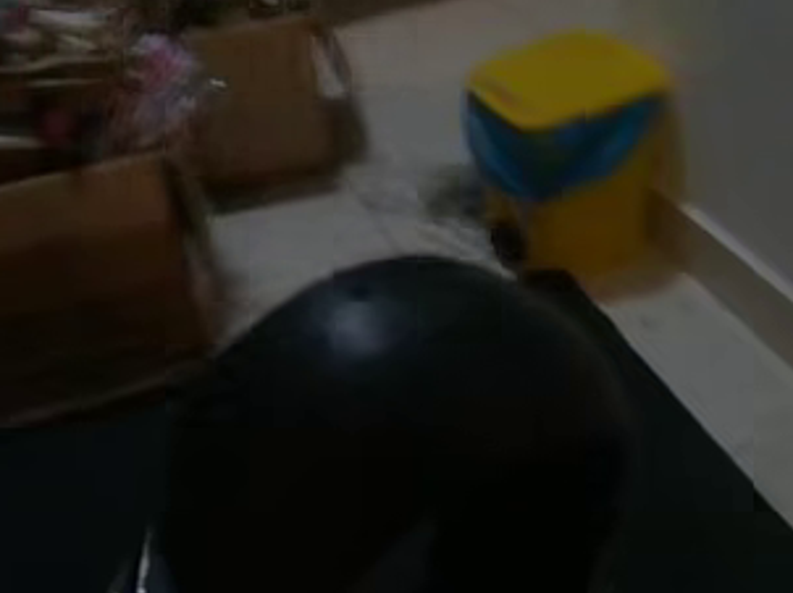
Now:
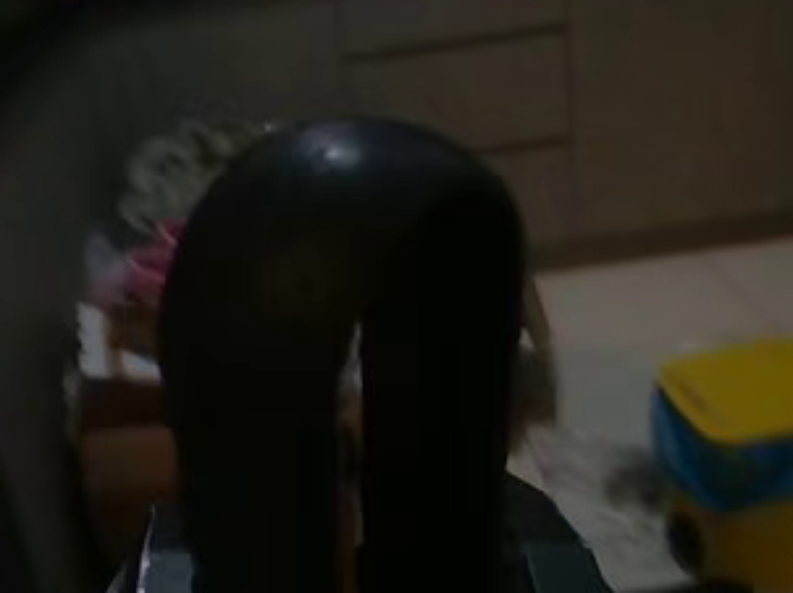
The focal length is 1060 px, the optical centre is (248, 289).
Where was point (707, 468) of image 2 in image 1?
[522, 158]
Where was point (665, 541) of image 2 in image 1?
[489, 246]
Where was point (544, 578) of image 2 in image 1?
on the gripper
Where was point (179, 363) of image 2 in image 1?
on the gripper
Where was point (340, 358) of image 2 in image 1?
on the gripper
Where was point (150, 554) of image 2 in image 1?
on the gripper
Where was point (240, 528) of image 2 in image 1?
on the gripper
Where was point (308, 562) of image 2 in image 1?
on the gripper
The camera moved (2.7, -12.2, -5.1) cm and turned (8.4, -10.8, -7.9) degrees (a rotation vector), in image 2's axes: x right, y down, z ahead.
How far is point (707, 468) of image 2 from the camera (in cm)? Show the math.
Same point in image 1: (522, 158)
Lens distortion: small
With the camera's turn undone = (522, 158) rotated by (-8.4, 10.8, 7.9) degrees = (752, 366)
Disparity in y = 366 - 468 = -102 px
Pixels from centre = 366 - 289 = 77 px
Depth = (focal length * move down - pixels from centre * move ahead) / disparity = (1060 * (-12.2) - 77 * (-5.1)) / (-102) = (-12932 - (-392.7)) / (-102) = -12539.3 / (-102) = 122.9 cm
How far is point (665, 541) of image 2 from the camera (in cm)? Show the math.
Same point in image 1: (489, 246)
Lens distortion: small
With the camera's turn undone = (489, 246) rotated by (-8.4, 10.8, 7.9) degrees = (707, 455)
Disparity in y = 455 - 541 = -86 px
Pixels from centre = 455 - 289 = 166 px
Depth = (focal length * move down - pixels from centre * move ahead) / disparity = (1060 * (-12.2) - 166 * (-5.1)) / (-86) = (-12932 - (-846.6)) / (-86) = -12085.4 / (-86) = 140.5 cm
